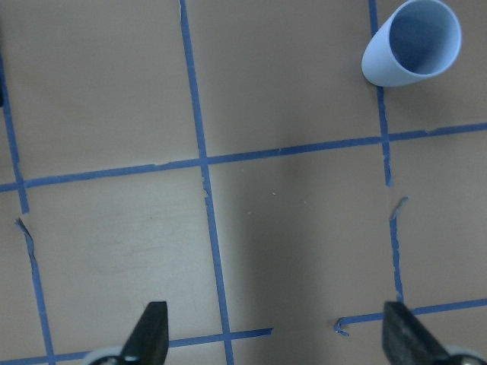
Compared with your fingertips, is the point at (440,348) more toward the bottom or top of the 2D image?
bottom
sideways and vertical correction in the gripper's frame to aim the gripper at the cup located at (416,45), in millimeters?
188 to the right and 192 up
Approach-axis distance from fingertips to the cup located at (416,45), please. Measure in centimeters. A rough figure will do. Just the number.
28
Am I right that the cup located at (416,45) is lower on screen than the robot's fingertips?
no
